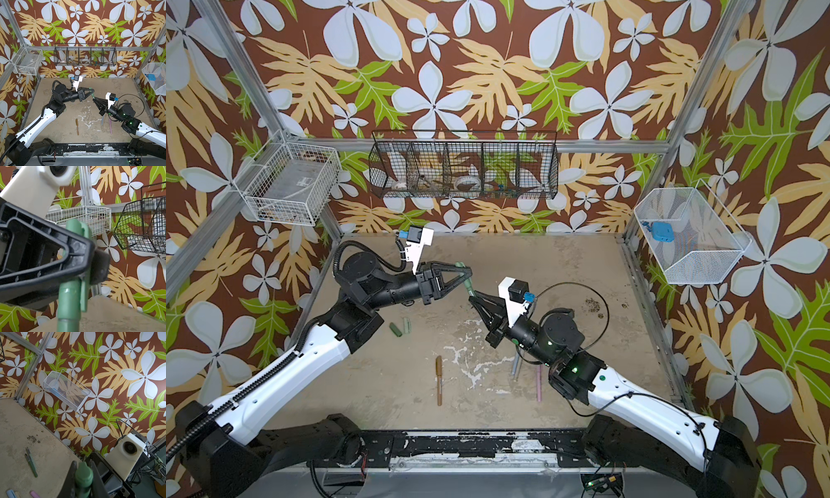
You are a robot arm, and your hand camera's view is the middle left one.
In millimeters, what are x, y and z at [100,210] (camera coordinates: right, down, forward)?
(64, -143, 778)

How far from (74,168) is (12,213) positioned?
0.08m

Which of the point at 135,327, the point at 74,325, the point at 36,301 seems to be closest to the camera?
the point at 74,325

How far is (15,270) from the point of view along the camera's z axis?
124 millimetres

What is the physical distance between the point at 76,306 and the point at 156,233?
62.1 centimetres

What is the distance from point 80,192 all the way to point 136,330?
57.3 centimetres

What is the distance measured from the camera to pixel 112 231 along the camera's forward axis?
81.9cm

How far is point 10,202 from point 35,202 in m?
0.02

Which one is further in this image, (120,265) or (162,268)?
(120,265)

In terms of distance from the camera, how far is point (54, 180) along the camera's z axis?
6.57 inches

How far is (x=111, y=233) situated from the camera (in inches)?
32.50

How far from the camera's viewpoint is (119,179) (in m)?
0.73

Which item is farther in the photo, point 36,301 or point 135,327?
point 135,327

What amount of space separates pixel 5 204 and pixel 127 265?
714 mm

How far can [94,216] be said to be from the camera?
814 millimetres

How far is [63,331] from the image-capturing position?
0.283 feet

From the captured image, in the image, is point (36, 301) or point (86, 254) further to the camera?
point (36, 301)

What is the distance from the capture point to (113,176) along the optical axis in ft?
2.46

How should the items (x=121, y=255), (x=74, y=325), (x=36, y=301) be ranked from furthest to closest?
(x=121, y=255) > (x=36, y=301) > (x=74, y=325)

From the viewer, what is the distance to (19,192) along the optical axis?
161mm

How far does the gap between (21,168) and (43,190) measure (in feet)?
0.09

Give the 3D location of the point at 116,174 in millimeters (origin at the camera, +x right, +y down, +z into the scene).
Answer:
(120, -259, 734)

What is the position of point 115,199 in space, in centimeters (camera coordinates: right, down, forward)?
(12.0, -18.0, 76.3)
